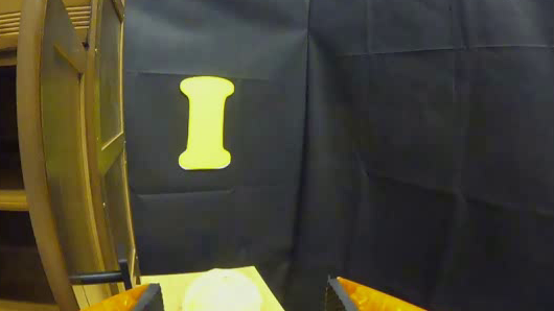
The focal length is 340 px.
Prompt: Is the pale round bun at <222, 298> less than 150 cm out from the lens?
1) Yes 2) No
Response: 1)

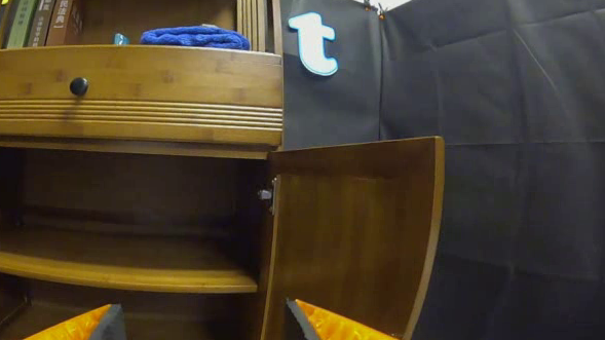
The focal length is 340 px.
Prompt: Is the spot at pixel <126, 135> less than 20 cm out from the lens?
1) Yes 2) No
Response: 2)

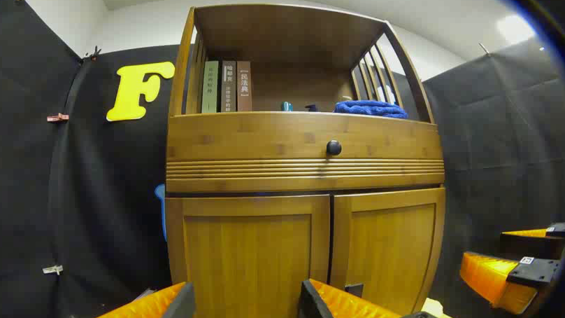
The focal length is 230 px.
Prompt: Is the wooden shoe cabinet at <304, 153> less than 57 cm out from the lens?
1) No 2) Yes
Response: 2)

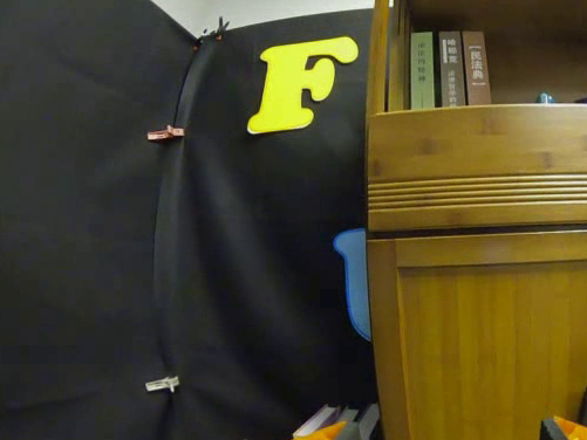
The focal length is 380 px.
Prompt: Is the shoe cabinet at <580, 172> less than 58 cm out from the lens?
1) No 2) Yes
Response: 2)

